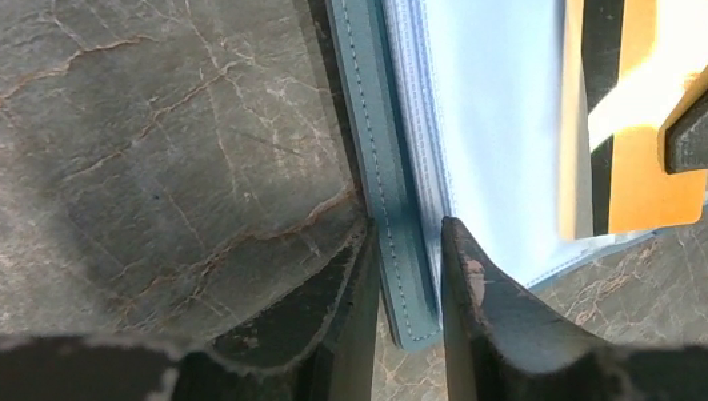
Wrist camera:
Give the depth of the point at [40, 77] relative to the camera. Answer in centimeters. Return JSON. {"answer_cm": 11.9}
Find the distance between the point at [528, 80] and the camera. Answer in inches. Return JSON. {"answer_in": 6.0}
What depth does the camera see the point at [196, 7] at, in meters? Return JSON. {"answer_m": 0.128}
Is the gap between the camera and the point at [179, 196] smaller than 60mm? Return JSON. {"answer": false}
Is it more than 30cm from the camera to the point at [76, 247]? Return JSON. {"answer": false}
